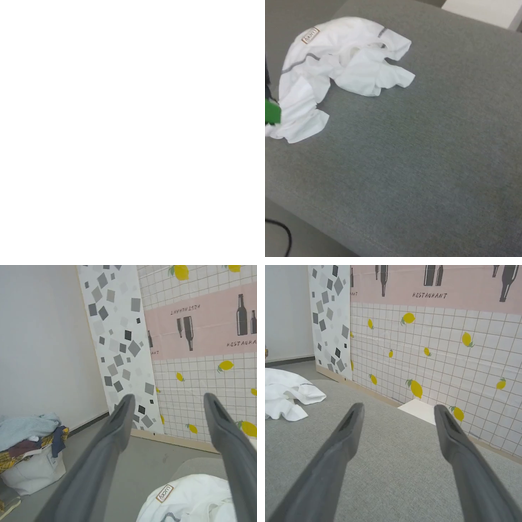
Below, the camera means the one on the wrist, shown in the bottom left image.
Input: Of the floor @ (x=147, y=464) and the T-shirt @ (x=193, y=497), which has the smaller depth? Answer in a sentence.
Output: Between the floor @ (x=147, y=464) and the T-shirt @ (x=193, y=497), the lens is nearest to the T-shirt.
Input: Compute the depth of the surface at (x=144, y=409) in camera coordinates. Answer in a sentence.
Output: From where the picture was taken, the surface at (x=144, y=409) is about 1.316 m away.
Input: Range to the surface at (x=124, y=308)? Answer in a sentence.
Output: Measured from the camera, the surface at (x=124, y=308) is 1.129 m away.
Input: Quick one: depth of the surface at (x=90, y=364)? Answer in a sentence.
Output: The z-distance from the camera to the surface at (x=90, y=364) is 1.855 m.
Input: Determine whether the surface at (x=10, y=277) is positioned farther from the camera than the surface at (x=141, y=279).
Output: yes
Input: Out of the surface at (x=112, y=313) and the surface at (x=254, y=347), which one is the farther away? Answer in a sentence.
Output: Looking at the surface at (x=112, y=313) and the surface at (x=254, y=347), the one further back is the surface at (x=112, y=313).
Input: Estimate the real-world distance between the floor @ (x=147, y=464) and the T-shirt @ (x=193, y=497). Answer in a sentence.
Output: The T-shirt @ (x=193, y=497) lies at a distance from the floor @ (x=147, y=464) of about 0.824 m.
